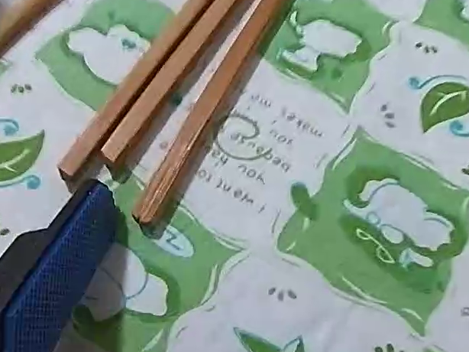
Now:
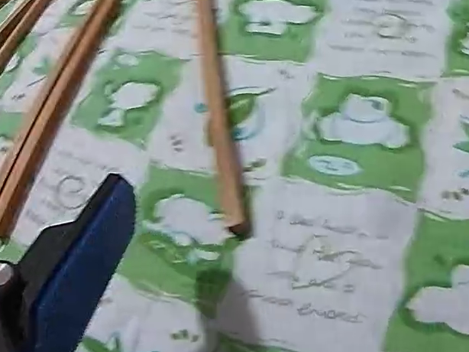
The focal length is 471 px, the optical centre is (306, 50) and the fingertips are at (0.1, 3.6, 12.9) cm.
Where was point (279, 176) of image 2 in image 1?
out of view
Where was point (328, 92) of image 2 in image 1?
out of view
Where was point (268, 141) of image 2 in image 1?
out of view
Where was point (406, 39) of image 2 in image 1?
out of view
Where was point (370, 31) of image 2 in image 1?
out of view
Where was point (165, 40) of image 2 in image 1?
out of view
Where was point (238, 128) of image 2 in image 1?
[457, 121]
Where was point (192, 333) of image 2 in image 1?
[397, 348]
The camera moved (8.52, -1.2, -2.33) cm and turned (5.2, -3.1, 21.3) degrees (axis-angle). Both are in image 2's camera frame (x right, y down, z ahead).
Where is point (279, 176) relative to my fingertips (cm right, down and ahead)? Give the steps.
In image 1: out of view, so can't triangulate
Depth ~ 14.3 cm
Right of the camera = (x - centre x) * depth / focal length = (279 - 306) * 14.3 / 471 = -0.8 cm
Down from the camera = (y - centre y) * depth / focal length = (176 - 50) * 14.3 / 471 = 3.8 cm
From the fingertips = (right, down, depth) - fingertips = (-0.8, 3.8, 14.3) - (0.1, 3.6, 12.9) = (-0.9, 0.2, 1.4) cm
Between the fingers? maybe
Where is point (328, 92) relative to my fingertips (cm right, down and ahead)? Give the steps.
In image 1: out of view, so can't triangulate
Depth ~ 16.3 cm
Right of the camera = (x - centre x) * depth / focal length = (328 - 306) * 16.3 / 471 = 0.8 cm
Down from the camera = (y - centre y) * depth / focal length = (92 - 50) * 16.3 / 471 = 1.5 cm
From the fingertips = (right, down, depth) - fingertips = (0.8, 1.5, 16.3) - (0.1, 3.6, 12.9) = (0.7, -2.1, 3.4) cm
Between the fingers? no
